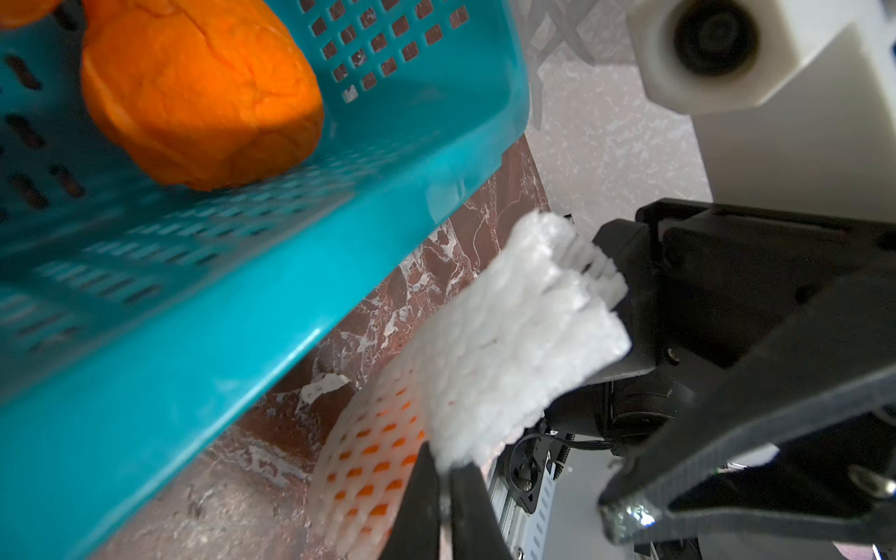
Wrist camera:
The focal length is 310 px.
### Is the orange at (200, 90) leftwards compared to the claw?
A: No
B: Yes
B

### how far forward must the claw go to be level with the orange at (200, 90)
A: 19mm
B: 34mm
B

### Which vertical adjustment, up or down in the camera picture, aims the jaws straight at the orange at (200, 90)?
A: down
B: up
B

